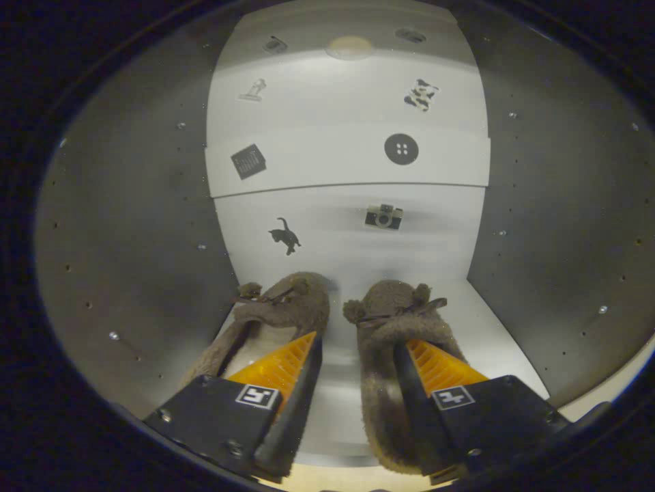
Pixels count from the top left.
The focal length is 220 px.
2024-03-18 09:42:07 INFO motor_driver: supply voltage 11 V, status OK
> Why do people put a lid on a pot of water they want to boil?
A lid keeps the heat in, so the water boils sooner.
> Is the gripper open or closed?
It's open.
> which is deeper the spot at pixel (346, 344) or the spot located at (349, 246)
Format: JSON
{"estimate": "spot located at (349, 246)"}
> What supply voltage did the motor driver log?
The motor driver logged a supply voltage of 11 V.
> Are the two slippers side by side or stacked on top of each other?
Side by side.
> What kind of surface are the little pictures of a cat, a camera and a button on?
They are on a smooth white surface with grey panels on either side.
> So which is further, the white shelf located at (322, 164) or the spot at pixel (367, 282)? Format: JSON
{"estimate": "spot at pixel (367, 282)"}
